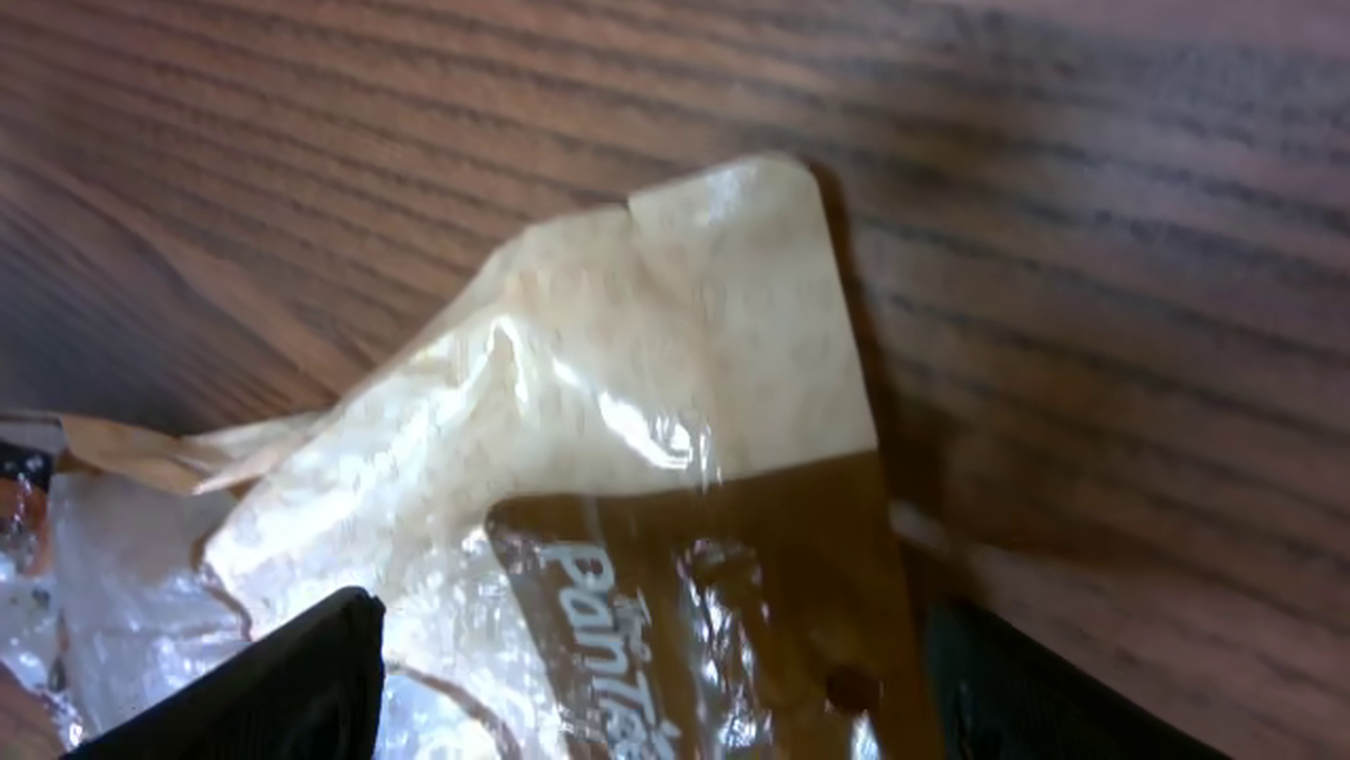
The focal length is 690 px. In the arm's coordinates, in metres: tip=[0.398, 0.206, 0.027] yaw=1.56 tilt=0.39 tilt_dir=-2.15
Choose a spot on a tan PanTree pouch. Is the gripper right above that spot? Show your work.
Tan PanTree pouch: at (587, 482)
Going straight down, the gripper lands at: (712, 556)
Gap right in the image ~ -0.023 m
Gap up in the image ~ 0.010 m
Image right, in the arm's axes = (cos(yaw), sin(yaw)) = (cos(1.56), sin(1.56)) = (0.011, 1.000)
Image up, in the arm's axes = (-sin(yaw), cos(yaw)) = (-1.000, 0.011)
Move = gap right * image right + gap up * image up = -0.023 * (0.011, 1.000) + 0.010 * (-1.000, 0.011) = (-0.010, -0.023) m
New position = tip + move = (0.398, 0.206) + (-0.010, -0.023) = (0.388, 0.183) m
Distance to move = sqrt((-0.010)**2 + (-0.023)**2) = 0.025 m
Lined up (within 0.02 m)? 0.025 >= 0.02, so no
